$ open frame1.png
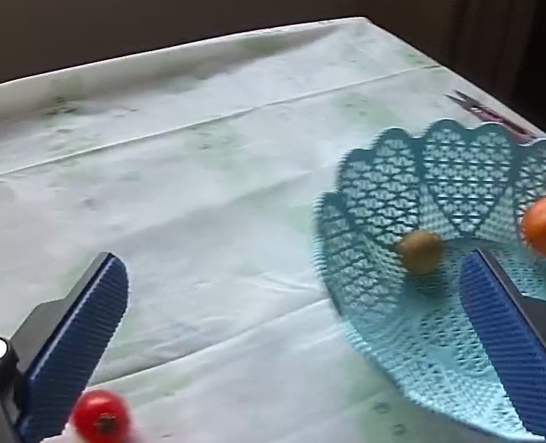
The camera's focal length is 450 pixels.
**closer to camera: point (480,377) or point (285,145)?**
Of point (480,377) and point (285,145), the camera is closer to point (480,377).

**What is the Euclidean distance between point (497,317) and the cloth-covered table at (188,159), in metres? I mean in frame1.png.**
distance from point (497,317) to the cloth-covered table at (188,159) is roughly 0.272 m

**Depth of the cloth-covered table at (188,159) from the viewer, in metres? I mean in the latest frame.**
From where the picture was taken, the cloth-covered table at (188,159) is about 0.329 m away.

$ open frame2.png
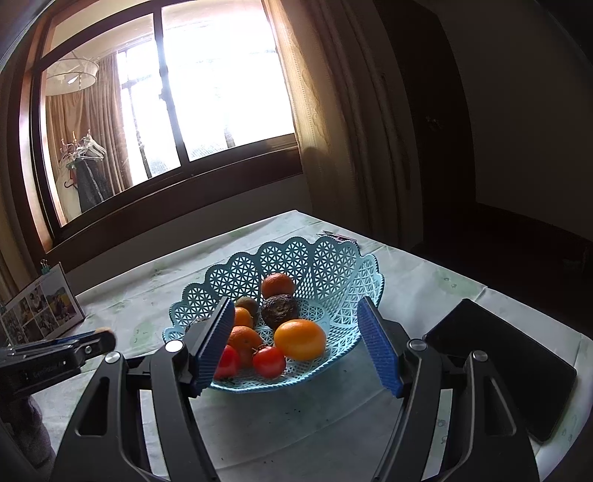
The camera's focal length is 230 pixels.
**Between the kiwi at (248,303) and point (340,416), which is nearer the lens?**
Of point (340,416) and the kiwi at (248,303), the one in front from the camera's view is point (340,416).

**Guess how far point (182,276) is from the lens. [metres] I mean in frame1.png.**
Along the camera's viewing axis, point (182,276) is 0.259 m out.

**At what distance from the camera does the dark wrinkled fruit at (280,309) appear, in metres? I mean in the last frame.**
The dark wrinkled fruit at (280,309) appears at a camera distance of 0.223 m.

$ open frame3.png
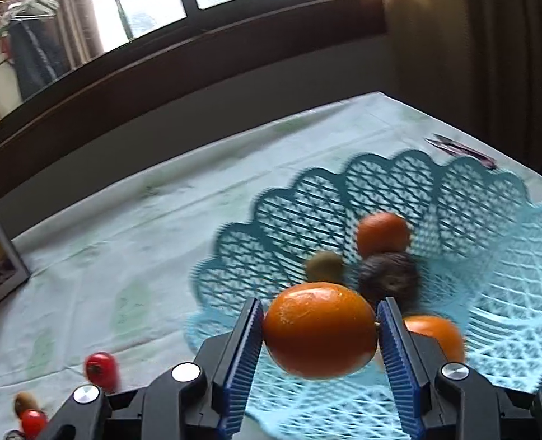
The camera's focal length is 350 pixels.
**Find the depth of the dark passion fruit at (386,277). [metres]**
The distance from the camera to the dark passion fruit at (386,277) is 0.191 m.

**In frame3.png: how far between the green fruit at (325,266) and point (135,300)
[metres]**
In the real scene, the green fruit at (325,266) and point (135,300) are separated by 0.182 m, point to point.

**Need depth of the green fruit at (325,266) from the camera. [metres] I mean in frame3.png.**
The green fruit at (325,266) lies at roughly 0.223 m from the camera.

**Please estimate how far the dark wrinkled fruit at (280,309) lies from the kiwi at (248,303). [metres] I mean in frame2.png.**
The distance separating the dark wrinkled fruit at (280,309) and the kiwi at (248,303) is roughly 0.047 m.

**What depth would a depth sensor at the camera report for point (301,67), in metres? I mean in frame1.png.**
The distance between the lens and point (301,67) is 0.433 m.

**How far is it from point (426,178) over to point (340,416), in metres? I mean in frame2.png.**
Straight-line distance, point (426,178) to point (340,416): 1.468 m.

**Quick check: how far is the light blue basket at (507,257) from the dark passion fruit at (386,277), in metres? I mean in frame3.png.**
Measured point to point, the light blue basket at (507,257) and the dark passion fruit at (386,277) are 0.078 m apart.

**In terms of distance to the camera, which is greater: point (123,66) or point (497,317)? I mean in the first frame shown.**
Of point (123,66) and point (497,317), the more distant from the viewpoint is point (123,66).

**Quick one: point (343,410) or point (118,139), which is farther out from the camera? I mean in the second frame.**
Out of point (118,139) and point (343,410), the one further from the camera is point (118,139).

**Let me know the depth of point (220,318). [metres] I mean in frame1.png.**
The camera sees point (220,318) at a depth of 0.241 m.

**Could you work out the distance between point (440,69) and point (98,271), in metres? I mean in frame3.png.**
Between point (440,69) and point (98,271), the distance is 0.792 m.

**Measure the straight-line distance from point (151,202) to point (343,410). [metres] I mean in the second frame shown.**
Going straight from point (151,202) to point (343,410) covers 0.814 m.

